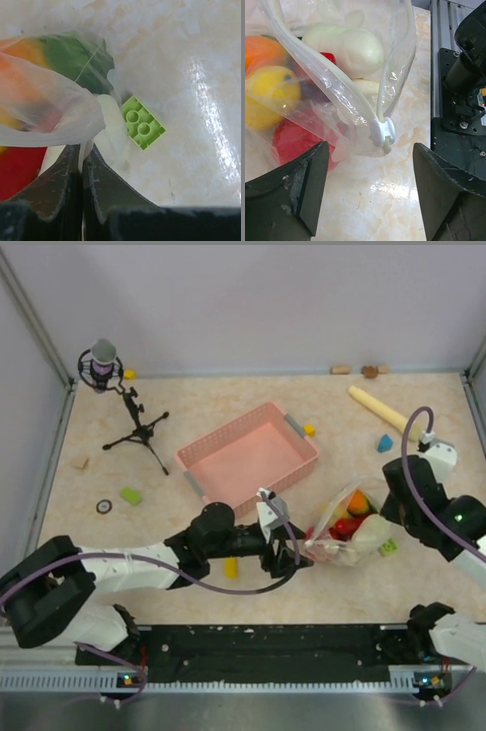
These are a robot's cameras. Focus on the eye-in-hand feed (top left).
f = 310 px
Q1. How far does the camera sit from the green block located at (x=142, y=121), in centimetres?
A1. 30 centimetres.

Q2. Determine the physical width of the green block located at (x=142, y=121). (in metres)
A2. 0.03 metres.

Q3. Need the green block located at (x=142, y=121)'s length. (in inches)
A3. 2 inches.

